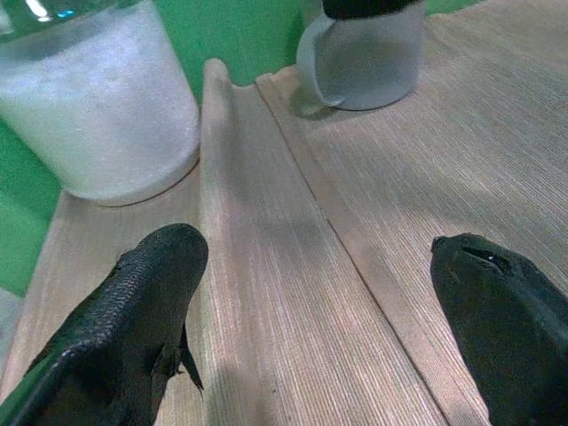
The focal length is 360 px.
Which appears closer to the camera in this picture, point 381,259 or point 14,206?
point 381,259

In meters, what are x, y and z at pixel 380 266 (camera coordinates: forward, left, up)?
(0.194, -0.050, -0.029)

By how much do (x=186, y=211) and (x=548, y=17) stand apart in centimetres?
36.2

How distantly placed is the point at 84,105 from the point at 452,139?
23.1cm

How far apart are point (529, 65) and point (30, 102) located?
1.144ft

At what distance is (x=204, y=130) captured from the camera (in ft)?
0.860

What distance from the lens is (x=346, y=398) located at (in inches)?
6.09

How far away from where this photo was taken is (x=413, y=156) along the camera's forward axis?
0.244 meters

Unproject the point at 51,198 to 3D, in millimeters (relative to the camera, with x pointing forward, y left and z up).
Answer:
(268, 175, 11)

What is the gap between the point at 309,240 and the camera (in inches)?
8.43

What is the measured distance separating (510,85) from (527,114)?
37 millimetres

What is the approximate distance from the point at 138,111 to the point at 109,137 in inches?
0.92

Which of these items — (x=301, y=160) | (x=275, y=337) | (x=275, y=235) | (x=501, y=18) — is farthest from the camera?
(x=501, y=18)

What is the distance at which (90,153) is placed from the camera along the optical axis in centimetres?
21.9

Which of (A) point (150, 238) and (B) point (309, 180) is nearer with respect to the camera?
(A) point (150, 238)

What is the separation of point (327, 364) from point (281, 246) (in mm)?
72

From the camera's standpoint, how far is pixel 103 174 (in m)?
0.230

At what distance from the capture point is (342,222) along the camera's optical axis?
21.8cm

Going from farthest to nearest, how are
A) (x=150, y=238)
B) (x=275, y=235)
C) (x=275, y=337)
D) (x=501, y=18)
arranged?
(x=501, y=18) → (x=275, y=235) → (x=275, y=337) → (x=150, y=238)

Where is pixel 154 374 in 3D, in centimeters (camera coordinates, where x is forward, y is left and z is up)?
(7.0, 2.6, -3.2)

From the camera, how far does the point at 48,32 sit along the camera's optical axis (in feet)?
0.592

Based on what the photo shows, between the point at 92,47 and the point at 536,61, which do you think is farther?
the point at 536,61

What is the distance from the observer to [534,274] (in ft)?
0.233
